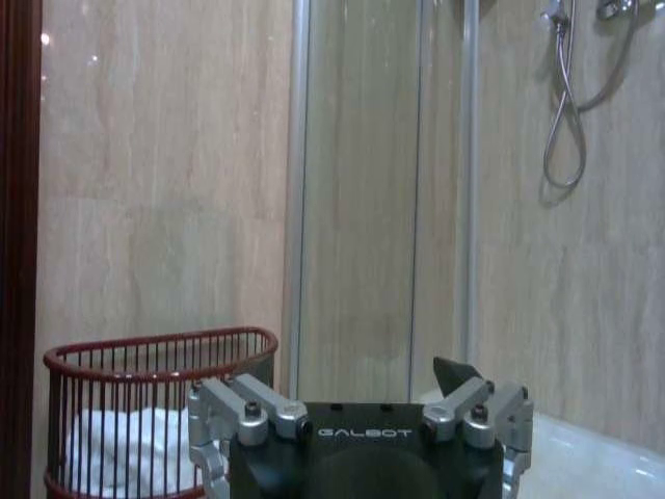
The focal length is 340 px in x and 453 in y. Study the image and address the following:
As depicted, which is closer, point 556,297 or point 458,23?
point 556,297

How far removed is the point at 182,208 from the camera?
730 mm

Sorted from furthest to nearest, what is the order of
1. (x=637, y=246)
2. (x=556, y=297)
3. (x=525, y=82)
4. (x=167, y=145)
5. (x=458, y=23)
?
(x=458, y=23), (x=525, y=82), (x=556, y=297), (x=637, y=246), (x=167, y=145)

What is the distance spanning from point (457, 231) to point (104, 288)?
126.3 centimetres

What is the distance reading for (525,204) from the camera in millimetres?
1276

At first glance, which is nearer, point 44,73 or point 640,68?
point 44,73

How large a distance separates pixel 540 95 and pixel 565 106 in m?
0.10

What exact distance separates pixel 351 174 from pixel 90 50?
636 millimetres

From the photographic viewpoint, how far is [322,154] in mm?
919

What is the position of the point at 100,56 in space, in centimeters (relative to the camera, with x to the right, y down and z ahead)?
(-44.9, -27.4, 63.5)

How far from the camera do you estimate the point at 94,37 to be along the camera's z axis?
629 millimetres

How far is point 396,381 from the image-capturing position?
117.1 cm

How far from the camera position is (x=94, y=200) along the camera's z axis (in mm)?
630

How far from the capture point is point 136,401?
51.1 centimetres

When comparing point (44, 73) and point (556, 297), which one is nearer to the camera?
point (44, 73)

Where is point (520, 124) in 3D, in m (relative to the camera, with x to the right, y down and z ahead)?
(0.702, -0.367, 1.304)

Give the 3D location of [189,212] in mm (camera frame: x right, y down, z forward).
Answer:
(-325, -63, 740)

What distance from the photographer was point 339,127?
3.241 feet

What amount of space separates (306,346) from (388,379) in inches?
14.70

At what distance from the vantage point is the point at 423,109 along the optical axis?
1.29m

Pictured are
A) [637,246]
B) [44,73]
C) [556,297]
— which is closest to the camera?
[44,73]

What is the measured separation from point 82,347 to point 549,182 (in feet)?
4.62

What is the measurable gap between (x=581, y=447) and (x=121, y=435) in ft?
4.11
